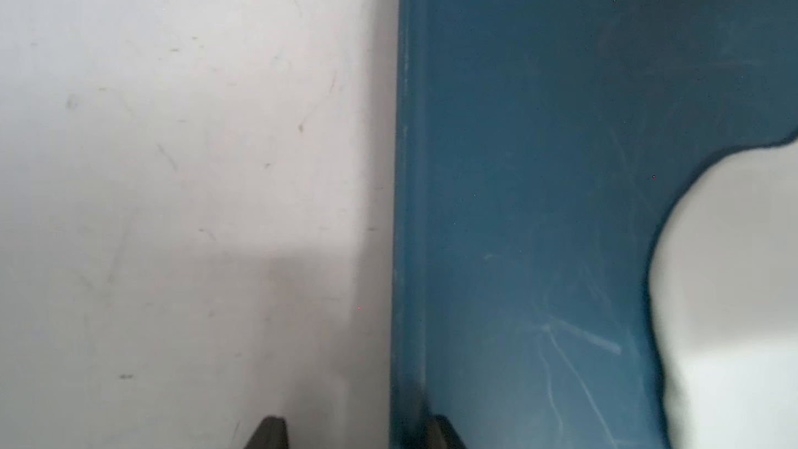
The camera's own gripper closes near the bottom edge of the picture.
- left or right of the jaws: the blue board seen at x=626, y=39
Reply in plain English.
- To center on the blue board, the arm must translate right.
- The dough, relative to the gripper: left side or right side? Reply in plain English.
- Horizontally, the dough is offset from the gripper to the right.
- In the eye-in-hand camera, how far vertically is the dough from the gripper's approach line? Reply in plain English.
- Relative to where the jaws point in the wrist view, the dough is 36 mm up.
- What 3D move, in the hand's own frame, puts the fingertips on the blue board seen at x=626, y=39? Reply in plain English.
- The fingertips will meet the blue board seen at x=626, y=39 after a gripper-frame move of 78 mm right, 83 mm up and 56 mm forward.
